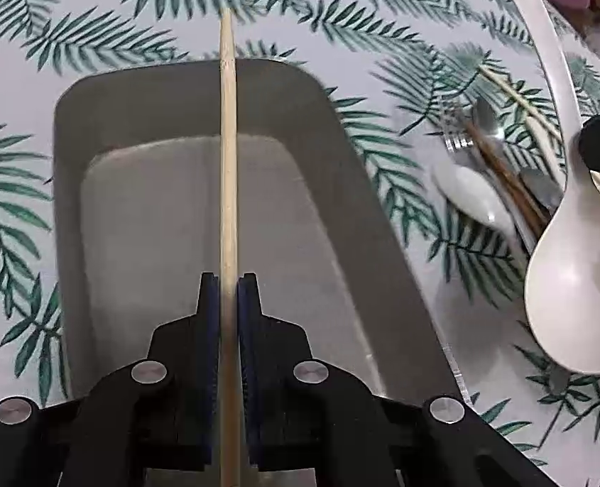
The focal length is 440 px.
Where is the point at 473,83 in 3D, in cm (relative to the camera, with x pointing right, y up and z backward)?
(14.9, 12.6, -32.7)

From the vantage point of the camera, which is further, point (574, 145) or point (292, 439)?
point (574, 145)

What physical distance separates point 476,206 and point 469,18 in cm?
26.6

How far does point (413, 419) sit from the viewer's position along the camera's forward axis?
0.261 feet

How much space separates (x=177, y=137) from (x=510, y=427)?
0.774 ft

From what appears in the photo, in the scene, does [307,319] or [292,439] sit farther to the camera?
[307,319]

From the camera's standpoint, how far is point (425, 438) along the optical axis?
7.2 cm

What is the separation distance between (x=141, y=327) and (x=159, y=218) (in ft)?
0.179

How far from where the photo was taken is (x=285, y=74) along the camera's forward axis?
0.654 feet

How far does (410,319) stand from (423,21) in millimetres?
310

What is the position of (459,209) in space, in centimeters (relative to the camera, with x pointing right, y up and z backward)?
(9.7, 1.8, -25.4)

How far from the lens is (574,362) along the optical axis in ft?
0.453

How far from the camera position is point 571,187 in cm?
14.2

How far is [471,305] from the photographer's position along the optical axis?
0.224m

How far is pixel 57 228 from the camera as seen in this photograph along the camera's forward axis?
132 millimetres

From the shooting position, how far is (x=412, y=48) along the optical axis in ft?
1.079

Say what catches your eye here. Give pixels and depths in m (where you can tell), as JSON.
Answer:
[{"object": "bamboo chopstick", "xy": [227, 150]}, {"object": "grey rectangular tray", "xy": [131, 122], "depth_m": 0.199}, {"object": "ladle", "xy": [585, 285], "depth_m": 0.145}]

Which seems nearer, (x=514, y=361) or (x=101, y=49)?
(x=514, y=361)
